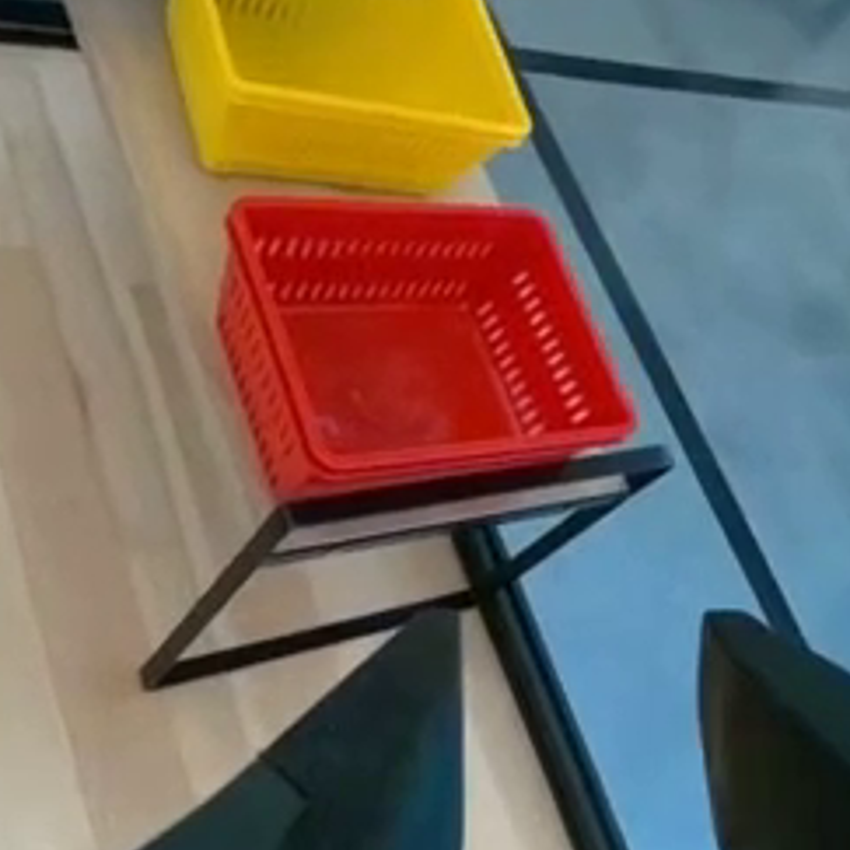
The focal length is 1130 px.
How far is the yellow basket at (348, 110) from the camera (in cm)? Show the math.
Actual size ~ 16.1 cm
Opposite edges: (170, 27), (510, 66)
Size in pixels = sqrt((510 - 170)**2 + (66 - 27)**2) = 342 px
Depth = focal length * actual size / size in pixels = 1130 * 16.1 / 342 = 53.2 cm
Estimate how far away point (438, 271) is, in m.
0.51
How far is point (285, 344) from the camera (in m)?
0.40
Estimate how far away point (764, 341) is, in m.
2.39
